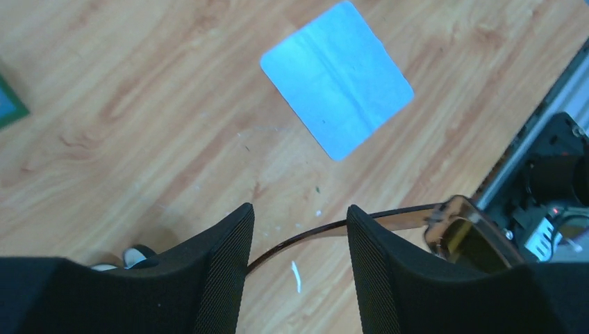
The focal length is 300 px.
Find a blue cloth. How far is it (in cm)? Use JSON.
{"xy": [332, 71], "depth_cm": 33.8}
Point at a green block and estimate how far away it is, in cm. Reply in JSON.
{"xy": [15, 113], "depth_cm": 25.8}
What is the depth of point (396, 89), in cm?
35.4
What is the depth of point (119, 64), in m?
0.291
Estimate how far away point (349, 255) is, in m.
0.336
